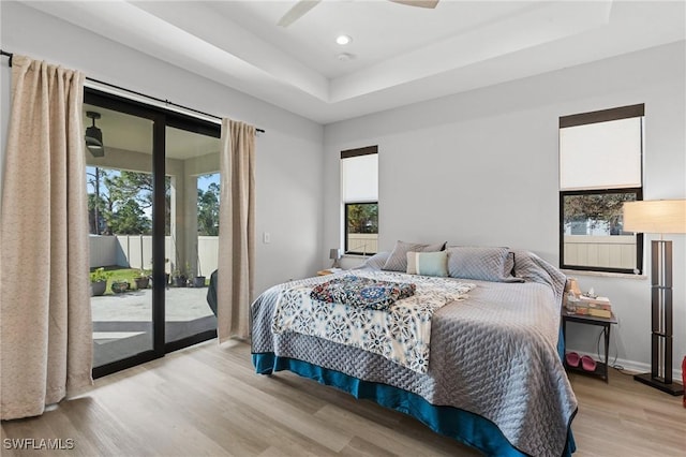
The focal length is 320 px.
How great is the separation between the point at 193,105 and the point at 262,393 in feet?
8.65

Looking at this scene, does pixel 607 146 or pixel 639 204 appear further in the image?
pixel 607 146

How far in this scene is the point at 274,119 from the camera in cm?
392

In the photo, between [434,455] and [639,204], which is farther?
[639,204]

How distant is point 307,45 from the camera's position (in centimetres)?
308

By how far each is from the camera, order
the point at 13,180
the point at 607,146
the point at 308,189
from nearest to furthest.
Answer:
the point at 13,180, the point at 607,146, the point at 308,189

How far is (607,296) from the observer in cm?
285

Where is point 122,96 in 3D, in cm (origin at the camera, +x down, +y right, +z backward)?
(-107, -177, -259)

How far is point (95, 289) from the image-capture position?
102 inches

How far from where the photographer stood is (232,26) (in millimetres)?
2717

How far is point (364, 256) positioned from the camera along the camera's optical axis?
14.1 feet

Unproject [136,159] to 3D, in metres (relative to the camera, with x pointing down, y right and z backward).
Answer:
(-0.60, -1.80, -2.81)

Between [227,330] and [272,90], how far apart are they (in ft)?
8.40

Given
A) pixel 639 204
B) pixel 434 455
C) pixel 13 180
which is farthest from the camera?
pixel 639 204

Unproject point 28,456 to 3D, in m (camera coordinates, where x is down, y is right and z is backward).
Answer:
(1.18, -1.64, -1.68)

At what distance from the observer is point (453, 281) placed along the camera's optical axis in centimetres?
277

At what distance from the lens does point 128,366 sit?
269cm

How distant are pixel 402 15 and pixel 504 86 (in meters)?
1.37

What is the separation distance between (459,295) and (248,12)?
2717mm

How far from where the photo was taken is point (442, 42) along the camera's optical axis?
3.02 metres

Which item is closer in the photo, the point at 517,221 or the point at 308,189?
the point at 517,221

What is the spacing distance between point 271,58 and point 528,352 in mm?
3124

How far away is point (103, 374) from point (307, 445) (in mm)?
1858
